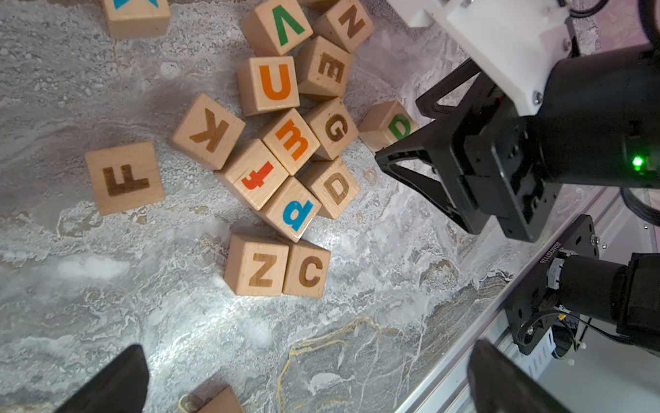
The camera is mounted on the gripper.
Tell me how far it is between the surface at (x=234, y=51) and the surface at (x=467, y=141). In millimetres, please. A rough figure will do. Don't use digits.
one hundred fifty-three millimetres
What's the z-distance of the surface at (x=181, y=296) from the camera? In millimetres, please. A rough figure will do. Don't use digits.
two hundred five millimetres
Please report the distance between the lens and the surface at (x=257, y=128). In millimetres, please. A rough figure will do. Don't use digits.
two hundred seventeen millimetres
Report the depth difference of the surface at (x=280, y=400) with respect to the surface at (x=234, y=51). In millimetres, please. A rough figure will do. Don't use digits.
forty-five millimetres
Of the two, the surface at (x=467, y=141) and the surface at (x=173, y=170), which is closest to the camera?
the surface at (x=467, y=141)
